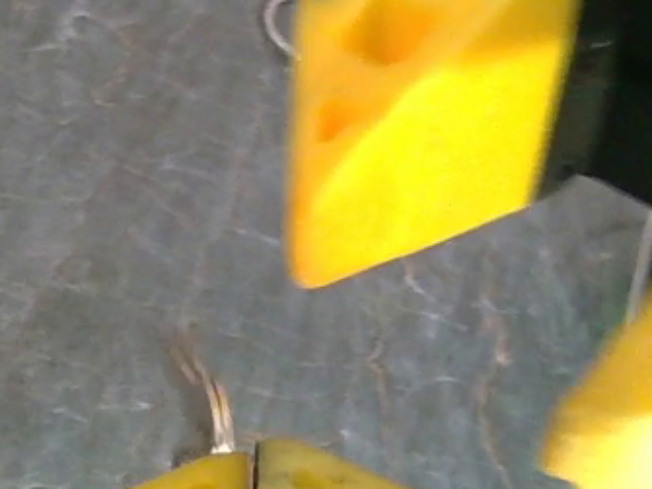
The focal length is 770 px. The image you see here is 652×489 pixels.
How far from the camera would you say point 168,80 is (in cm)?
31.6

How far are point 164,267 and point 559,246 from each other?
0.244 m

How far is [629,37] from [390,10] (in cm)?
5.4

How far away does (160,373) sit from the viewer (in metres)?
0.282

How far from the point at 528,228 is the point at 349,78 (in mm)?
353

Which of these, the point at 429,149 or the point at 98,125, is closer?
the point at 429,149

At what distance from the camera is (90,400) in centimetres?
26.4

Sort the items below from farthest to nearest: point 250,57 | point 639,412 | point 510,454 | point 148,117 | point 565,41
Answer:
point 510,454 > point 250,57 > point 148,117 > point 565,41 > point 639,412

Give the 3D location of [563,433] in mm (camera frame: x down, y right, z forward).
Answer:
(16, 21, 70)

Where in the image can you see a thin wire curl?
(213, 413)

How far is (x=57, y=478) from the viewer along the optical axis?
0.251m

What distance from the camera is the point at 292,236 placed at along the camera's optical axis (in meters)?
0.092

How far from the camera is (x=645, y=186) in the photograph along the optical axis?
0.472 ft

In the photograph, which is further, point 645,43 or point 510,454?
point 510,454

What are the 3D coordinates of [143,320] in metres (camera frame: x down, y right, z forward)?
(0.028, -0.069, 0.283)

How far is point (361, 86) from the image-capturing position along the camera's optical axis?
0.093 meters

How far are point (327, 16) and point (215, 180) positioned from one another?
222 millimetres

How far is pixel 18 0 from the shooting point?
284 mm
